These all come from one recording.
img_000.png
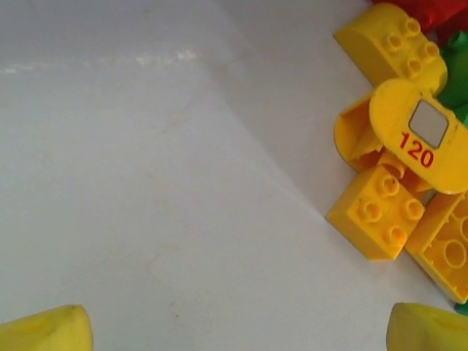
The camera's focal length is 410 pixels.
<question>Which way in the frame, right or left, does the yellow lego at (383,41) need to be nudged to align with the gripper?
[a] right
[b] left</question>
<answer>b</answer>
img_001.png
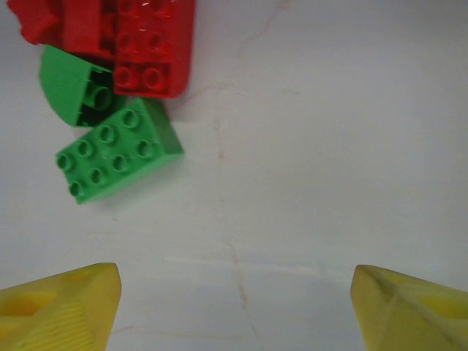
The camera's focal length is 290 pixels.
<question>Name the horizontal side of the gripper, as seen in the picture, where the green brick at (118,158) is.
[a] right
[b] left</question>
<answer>b</answer>
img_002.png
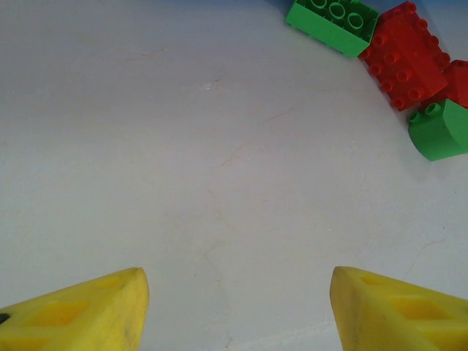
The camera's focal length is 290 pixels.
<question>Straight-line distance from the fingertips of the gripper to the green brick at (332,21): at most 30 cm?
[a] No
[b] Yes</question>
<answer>b</answer>
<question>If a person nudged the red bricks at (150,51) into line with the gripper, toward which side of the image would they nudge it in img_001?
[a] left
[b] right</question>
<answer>b</answer>
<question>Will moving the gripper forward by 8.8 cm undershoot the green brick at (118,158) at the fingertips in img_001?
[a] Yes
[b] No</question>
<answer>b</answer>
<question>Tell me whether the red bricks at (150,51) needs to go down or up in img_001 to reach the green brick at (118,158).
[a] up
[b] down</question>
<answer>b</answer>
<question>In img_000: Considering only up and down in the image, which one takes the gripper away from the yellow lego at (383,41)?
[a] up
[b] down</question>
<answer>b</answer>
